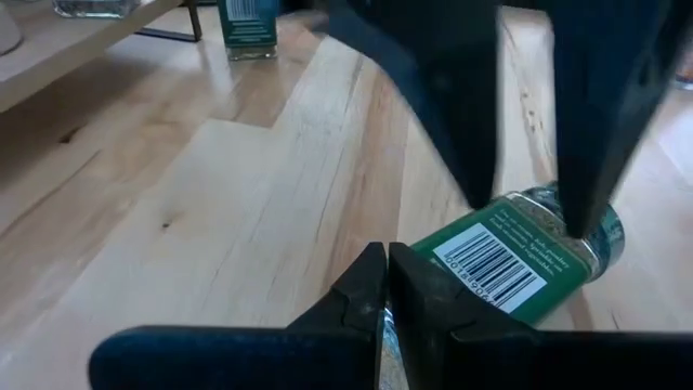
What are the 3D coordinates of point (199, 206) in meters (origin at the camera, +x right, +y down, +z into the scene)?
(-0.070, 0.004, 0.165)

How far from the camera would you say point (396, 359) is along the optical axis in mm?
125

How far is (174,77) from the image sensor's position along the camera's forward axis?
237 mm

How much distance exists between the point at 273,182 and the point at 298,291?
6.2cm

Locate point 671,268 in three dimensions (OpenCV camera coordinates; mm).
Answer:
(149, 32, 160)

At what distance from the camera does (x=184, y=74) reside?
0.787ft

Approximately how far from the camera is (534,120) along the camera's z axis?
0.232m

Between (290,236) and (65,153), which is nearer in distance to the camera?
(290,236)

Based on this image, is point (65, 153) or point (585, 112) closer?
point (585, 112)

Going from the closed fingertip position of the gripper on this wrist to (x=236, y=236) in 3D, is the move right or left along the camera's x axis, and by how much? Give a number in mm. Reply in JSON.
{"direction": "left", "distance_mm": 60}

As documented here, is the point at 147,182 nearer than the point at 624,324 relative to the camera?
No

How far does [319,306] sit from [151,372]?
0.035m

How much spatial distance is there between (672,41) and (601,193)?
1.30 inches

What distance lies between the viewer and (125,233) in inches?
5.97

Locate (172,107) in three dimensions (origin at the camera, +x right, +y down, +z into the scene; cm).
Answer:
(-10.8, -5.5, 21.4)

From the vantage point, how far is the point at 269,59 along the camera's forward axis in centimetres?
26.2

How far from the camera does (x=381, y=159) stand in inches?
7.69

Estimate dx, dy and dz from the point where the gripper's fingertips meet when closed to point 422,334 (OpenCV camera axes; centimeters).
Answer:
(0.5, 0.8, -4.0)

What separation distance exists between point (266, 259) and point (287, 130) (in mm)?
88

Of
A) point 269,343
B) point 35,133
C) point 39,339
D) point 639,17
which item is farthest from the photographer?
point 35,133

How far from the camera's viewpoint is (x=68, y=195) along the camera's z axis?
0.535 ft

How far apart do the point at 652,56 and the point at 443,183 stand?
122 mm

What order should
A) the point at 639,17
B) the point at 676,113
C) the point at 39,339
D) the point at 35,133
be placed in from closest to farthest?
the point at 639,17
the point at 39,339
the point at 35,133
the point at 676,113

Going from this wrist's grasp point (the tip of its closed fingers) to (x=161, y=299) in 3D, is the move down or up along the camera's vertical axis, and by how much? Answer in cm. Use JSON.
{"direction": "down", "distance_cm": 2.0}

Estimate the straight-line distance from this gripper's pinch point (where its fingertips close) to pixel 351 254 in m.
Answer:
0.045

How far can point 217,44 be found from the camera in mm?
272

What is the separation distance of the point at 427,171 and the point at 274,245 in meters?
0.091
